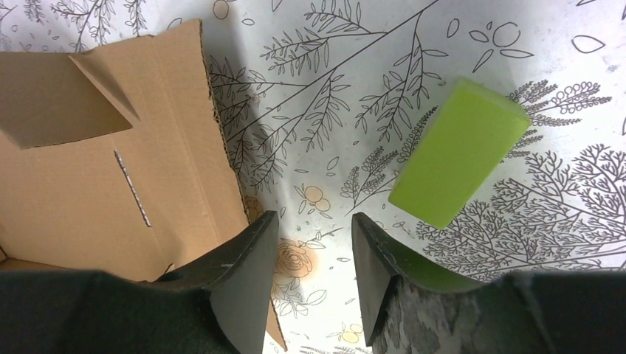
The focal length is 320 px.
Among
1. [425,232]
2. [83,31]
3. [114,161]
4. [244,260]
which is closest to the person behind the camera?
[244,260]

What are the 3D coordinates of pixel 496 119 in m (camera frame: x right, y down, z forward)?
(0.057, -0.020, 0.101)

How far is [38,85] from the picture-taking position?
0.151 meters

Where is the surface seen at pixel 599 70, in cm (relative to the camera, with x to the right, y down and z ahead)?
(9.5, -3.7, 10.6)

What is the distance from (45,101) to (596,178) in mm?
240

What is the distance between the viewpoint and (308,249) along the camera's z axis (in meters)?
0.188

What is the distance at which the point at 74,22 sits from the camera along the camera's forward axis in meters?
0.175

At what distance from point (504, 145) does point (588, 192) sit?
5.1cm

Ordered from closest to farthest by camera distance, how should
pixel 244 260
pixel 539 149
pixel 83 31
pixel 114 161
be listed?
pixel 244 260
pixel 539 149
pixel 83 31
pixel 114 161

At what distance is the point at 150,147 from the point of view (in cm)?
19.3

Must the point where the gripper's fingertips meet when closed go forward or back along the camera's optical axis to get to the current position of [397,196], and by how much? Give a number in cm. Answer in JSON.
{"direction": "back", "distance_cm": 2.5}

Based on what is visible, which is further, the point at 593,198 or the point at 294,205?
the point at 294,205

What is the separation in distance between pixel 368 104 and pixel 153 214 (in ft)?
0.559

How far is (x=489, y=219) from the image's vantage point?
0.142 m

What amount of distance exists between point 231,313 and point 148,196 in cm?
17.4

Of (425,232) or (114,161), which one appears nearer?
(425,232)

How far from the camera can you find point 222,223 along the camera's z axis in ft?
0.650

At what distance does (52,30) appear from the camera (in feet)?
0.602

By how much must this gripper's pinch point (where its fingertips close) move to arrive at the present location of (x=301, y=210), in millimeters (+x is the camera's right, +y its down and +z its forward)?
(-7, -2, 28)

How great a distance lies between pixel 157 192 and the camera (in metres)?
0.209

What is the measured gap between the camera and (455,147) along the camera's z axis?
0.357ft

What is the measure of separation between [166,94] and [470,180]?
154mm

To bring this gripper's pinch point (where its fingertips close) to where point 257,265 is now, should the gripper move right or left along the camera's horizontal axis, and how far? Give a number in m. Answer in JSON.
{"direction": "left", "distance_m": 0.017}

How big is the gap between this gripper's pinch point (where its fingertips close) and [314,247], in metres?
0.042

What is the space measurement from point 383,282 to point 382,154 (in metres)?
0.078

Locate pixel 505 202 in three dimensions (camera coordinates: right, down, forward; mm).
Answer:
(81, 9, 136)

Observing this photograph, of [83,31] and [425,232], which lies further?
[83,31]
